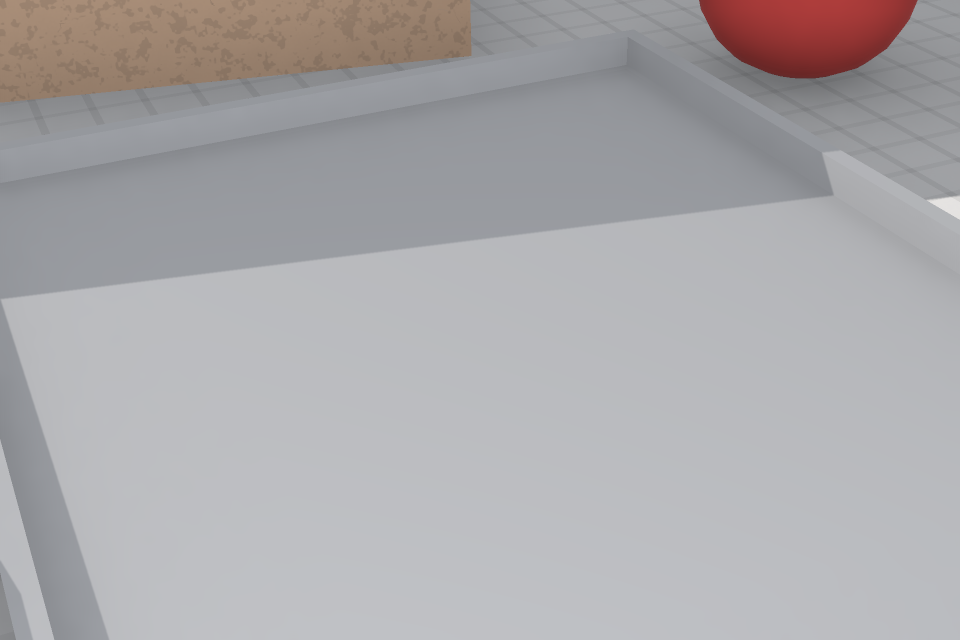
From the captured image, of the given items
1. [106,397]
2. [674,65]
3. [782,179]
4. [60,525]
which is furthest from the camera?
[674,65]

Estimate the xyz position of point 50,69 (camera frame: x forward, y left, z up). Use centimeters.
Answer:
(37.9, 11.9, 6.9)

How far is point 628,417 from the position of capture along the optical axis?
240 mm

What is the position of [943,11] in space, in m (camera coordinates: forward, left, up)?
(0.431, -0.146, 0.097)

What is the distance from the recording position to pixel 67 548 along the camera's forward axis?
0.213 m

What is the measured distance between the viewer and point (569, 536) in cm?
21.3

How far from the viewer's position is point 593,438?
23.5cm

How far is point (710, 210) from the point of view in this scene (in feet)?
1.012

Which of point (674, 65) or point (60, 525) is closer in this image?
point (60, 525)

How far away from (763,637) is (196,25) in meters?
0.257

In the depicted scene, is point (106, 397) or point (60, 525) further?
point (106, 397)

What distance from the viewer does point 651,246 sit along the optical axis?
11.58 inches

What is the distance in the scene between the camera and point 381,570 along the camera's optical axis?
0.207 metres

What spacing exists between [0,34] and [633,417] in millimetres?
225

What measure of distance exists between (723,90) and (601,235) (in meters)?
0.072

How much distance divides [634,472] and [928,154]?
15.6cm

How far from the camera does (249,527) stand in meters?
0.216

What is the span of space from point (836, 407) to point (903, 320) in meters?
0.035

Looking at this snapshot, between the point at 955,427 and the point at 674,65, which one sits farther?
the point at 674,65

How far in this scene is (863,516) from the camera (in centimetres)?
21.6

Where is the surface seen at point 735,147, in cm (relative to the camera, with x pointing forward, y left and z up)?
(33.8, -6.3, 4.2)

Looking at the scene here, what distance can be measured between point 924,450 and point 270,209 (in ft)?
0.509

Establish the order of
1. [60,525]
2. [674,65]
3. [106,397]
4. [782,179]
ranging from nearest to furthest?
[60,525]
[106,397]
[782,179]
[674,65]
